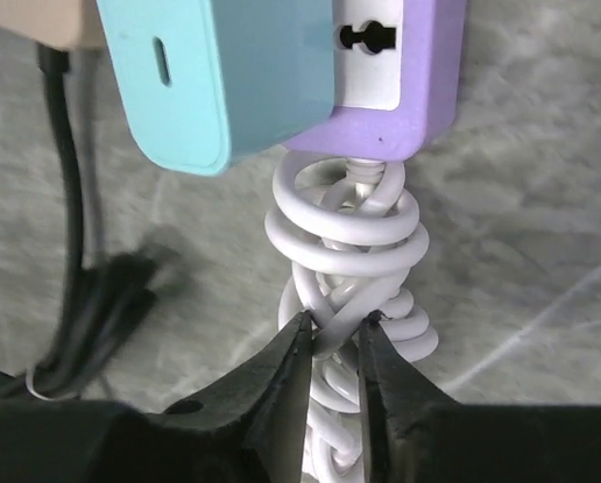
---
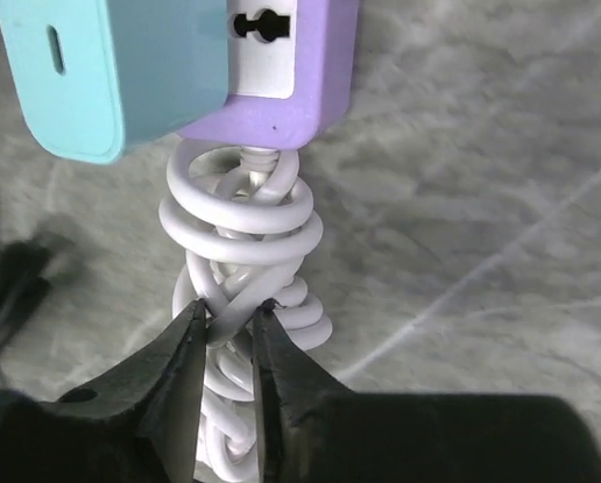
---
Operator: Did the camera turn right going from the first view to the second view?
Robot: yes
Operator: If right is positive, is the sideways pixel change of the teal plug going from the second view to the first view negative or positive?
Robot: positive
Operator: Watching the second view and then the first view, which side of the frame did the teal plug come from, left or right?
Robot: left
